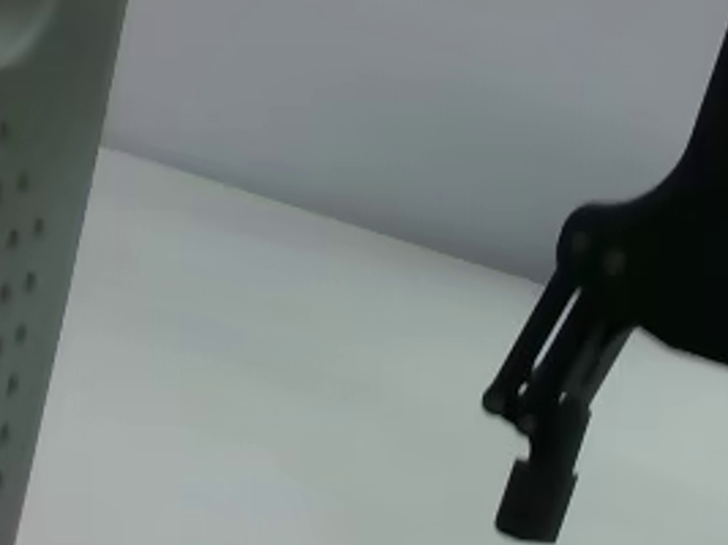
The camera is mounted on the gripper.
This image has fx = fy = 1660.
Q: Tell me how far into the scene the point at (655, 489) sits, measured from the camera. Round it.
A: About 0.58 meters.
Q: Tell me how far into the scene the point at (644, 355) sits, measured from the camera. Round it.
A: About 0.73 meters.
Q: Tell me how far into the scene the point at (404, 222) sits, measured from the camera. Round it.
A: About 0.85 meters.
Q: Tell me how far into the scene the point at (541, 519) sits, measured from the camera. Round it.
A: About 0.39 meters.
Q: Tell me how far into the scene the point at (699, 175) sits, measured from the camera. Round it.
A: About 0.34 meters.
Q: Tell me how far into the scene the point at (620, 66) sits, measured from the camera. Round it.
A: About 0.81 meters.
